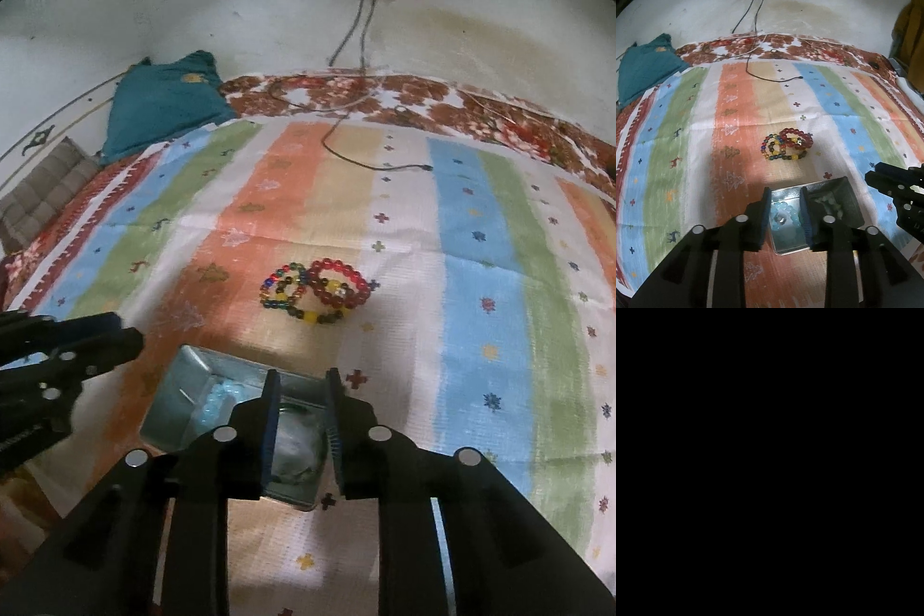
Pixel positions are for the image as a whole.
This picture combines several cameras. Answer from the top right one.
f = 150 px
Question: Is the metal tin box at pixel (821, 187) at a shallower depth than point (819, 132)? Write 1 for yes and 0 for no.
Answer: 1

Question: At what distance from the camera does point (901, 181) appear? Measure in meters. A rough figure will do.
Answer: 0.09 m

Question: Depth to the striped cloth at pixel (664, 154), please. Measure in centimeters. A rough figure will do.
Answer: 29 cm

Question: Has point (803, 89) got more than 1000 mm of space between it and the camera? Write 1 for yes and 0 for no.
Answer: 0

